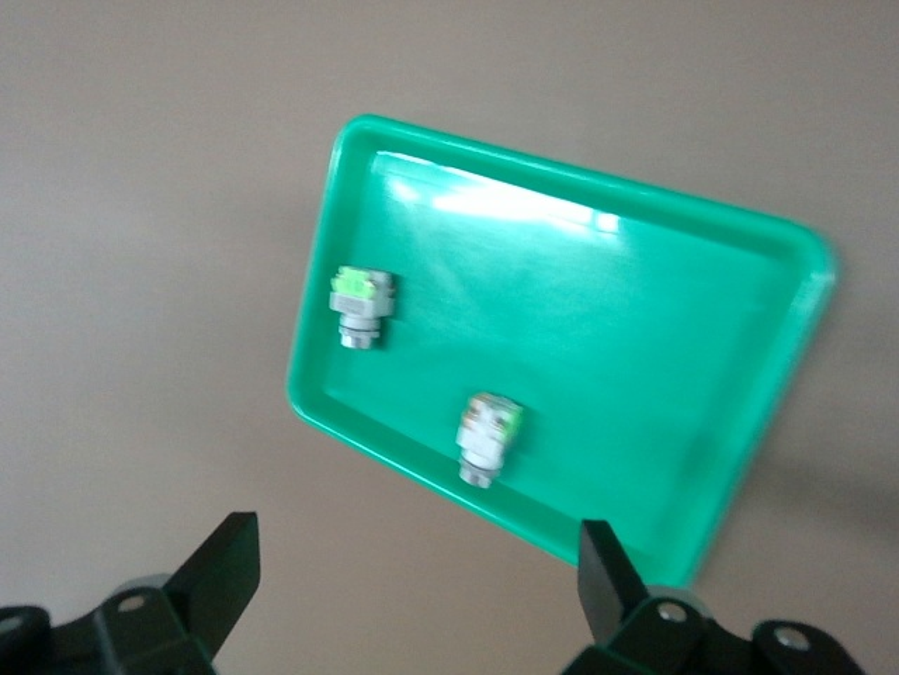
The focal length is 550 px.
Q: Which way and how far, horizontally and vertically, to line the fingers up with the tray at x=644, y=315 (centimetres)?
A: 13.4 cm to the right, 6.3 cm up
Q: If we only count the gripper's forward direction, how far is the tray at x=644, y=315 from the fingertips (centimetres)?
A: about 19.8 cm
